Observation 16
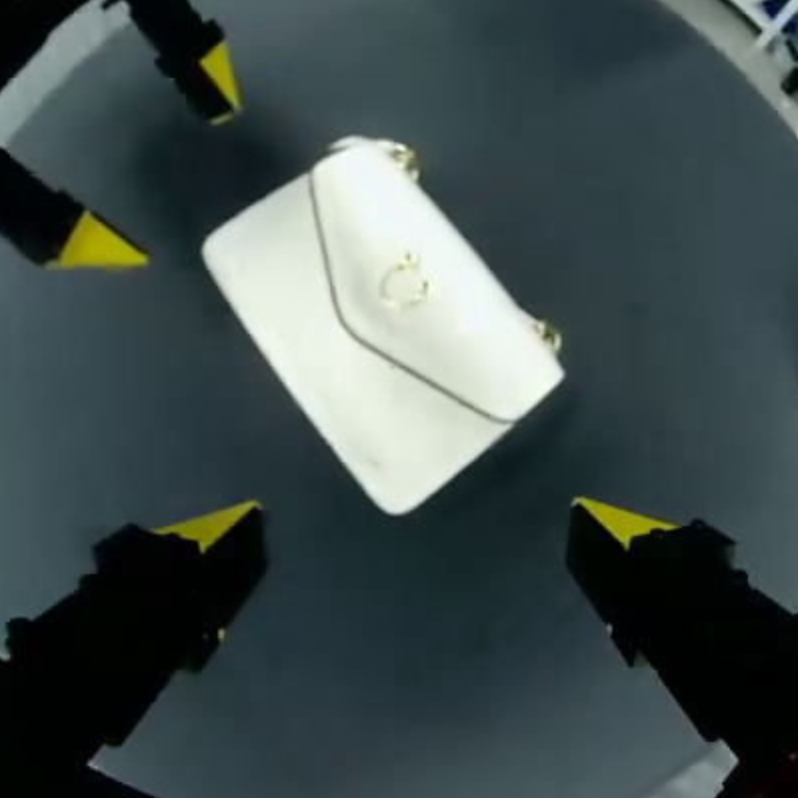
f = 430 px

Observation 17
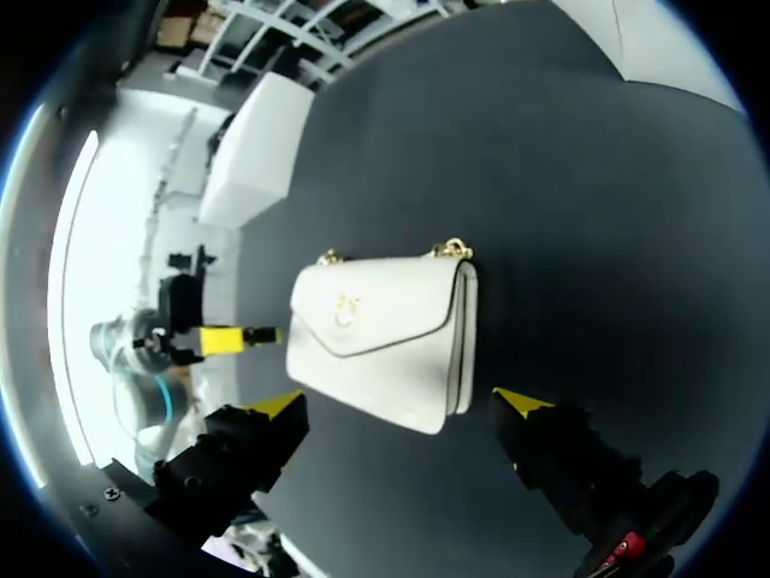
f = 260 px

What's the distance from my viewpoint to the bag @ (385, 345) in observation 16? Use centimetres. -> 22.6 cm
